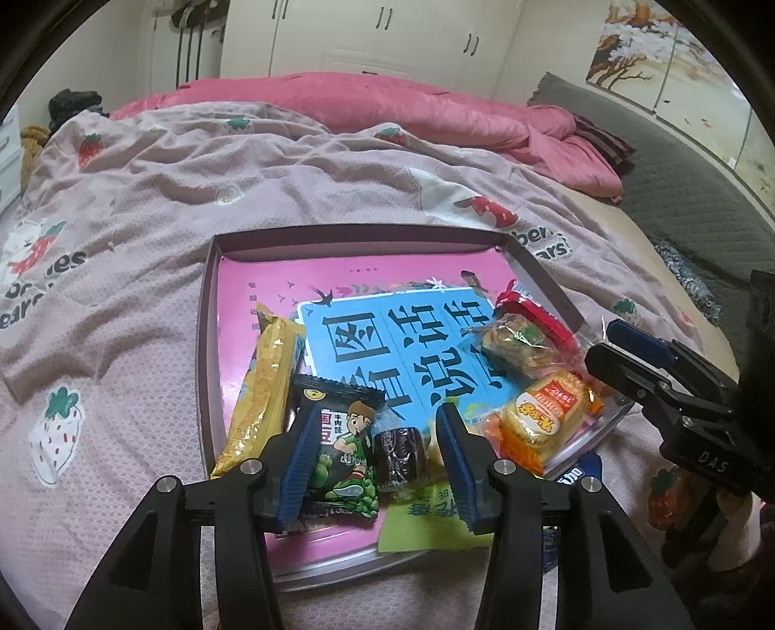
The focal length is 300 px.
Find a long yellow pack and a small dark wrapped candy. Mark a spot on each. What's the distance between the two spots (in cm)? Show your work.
Long yellow pack: pixel (266, 388), depth: about 13.5 cm
Small dark wrapped candy: pixel (400, 450), depth: about 13.1 cm
Difference across the image: about 7.0 cm
Depth difference = 13.5 - 13.1 = 0.4 cm
Total distance = sqrt(difference across the image^2 + depth difference^2) = sqrt(7.0^2 + 0.4^2) = 7.0 cm
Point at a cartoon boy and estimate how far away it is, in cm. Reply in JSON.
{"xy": [348, 456], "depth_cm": 12.7}
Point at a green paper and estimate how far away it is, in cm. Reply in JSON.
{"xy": [426, 513], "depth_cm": 11.9}
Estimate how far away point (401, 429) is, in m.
0.138
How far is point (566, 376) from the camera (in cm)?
19.2
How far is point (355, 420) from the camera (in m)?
0.142
